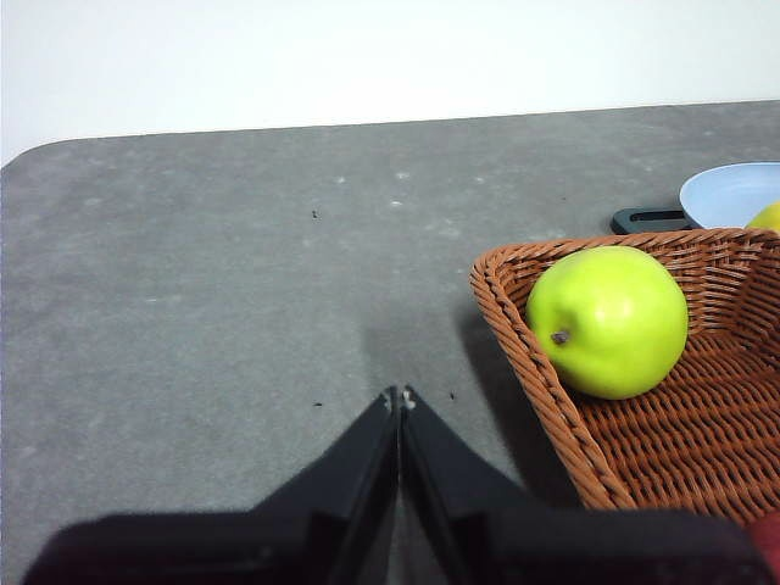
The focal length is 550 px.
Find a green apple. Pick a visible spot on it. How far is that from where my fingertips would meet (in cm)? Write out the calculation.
Where the fingertips would meet: pixel (398, 405), depth ≈ 13.3 cm
Green apple: pixel (605, 310), depth ≈ 24.1 cm
Ahead = object depth - fingertip depth = 24.1 - 13.3 = 10.8 cm
Right of the fingertips ≈ 8.9 cm
Down from the fingertips ≈ -2.0 cm
Straight-line distance = √(ahead² + right² + down²) = √(10.8² + 8.9² + (-2.0)²) = 14.1 cm
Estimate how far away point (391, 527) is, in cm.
12.0
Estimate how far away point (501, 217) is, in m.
0.492
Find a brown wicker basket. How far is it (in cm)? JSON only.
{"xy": [691, 444], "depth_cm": 25.7}
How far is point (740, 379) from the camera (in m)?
0.295
